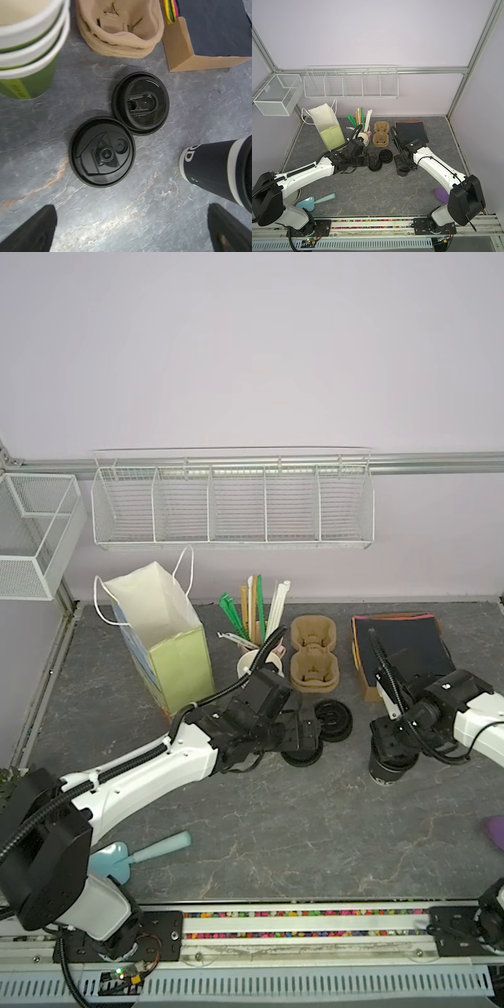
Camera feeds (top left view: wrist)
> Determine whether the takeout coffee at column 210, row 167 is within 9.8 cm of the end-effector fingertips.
no
